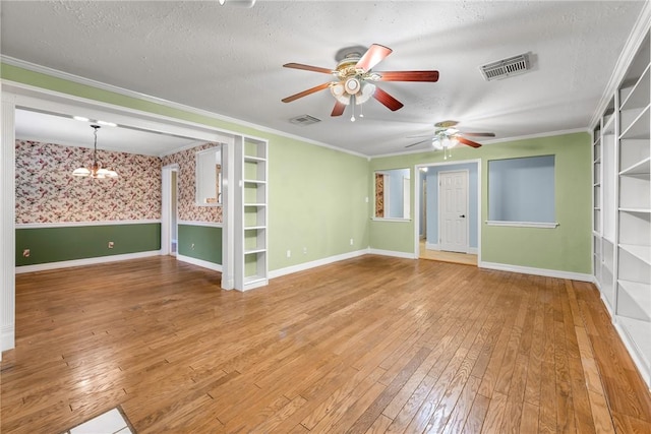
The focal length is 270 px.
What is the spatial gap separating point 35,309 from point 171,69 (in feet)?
10.8

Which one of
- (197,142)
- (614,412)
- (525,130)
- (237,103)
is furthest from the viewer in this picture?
(197,142)

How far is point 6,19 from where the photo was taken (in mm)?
1895

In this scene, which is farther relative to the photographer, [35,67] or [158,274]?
[158,274]

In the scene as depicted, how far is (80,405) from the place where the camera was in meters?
1.74

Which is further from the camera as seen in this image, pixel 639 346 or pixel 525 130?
pixel 525 130

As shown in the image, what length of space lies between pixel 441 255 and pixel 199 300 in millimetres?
5573

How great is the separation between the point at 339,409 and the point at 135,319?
8.48 ft

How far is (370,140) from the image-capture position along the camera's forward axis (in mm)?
5441

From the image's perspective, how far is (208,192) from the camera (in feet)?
18.7

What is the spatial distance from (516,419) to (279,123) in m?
4.20

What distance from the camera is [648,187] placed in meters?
2.62

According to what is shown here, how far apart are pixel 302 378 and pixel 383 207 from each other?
21.3 feet

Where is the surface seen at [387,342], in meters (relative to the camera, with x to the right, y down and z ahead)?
(0.57, 1.16, 2.54)

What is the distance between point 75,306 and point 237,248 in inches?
80.4

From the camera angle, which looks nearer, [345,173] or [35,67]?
[35,67]

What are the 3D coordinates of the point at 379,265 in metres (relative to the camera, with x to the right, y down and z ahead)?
(1.13, 1.01, 5.71)

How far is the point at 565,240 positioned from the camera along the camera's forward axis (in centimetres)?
473

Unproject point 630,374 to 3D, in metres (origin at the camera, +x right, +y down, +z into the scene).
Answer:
(2.25, 1.16, 2.03)

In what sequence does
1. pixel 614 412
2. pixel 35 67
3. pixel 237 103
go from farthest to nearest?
1. pixel 237 103
2. pixel 35 67
3. pixel 614 412

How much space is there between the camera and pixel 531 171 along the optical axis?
5934 mm

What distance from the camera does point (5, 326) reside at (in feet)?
7.82

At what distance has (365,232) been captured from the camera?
23.2 ft
